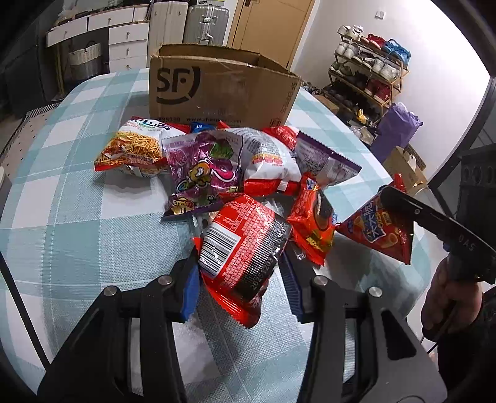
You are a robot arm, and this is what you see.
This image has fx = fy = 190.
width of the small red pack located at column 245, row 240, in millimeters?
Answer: 40 mm.
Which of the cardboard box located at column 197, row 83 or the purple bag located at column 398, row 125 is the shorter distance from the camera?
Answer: The cardboard box.
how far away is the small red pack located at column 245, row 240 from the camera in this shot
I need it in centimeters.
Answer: 9.6 cm.
